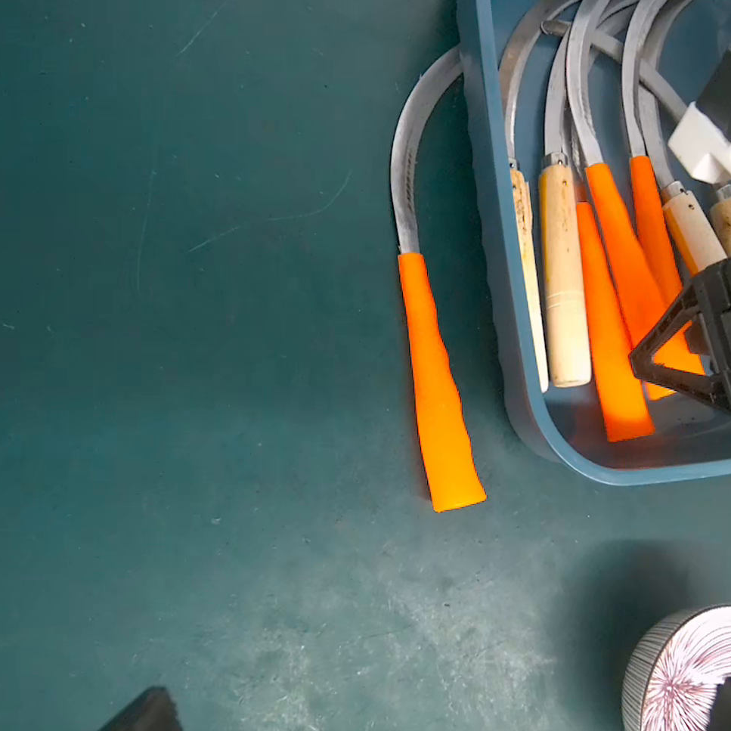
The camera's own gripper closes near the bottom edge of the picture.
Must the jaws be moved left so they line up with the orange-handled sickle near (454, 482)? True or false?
false
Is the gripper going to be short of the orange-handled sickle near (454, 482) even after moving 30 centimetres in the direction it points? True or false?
false
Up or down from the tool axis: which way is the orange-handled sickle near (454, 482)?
down
